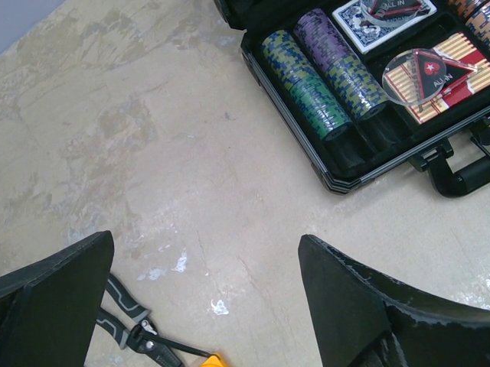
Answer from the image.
(1) How far are the tips of the gripper jaws from the blue-backed card deck at pixel (367, 34)?
1) 17.1 cm 2) 34.5 cm
Solution: 2
(2) Where does the handle at pixel (132, 309) sit, left or right, with respect to the gripper?
1) left 2) right
Solution: 1
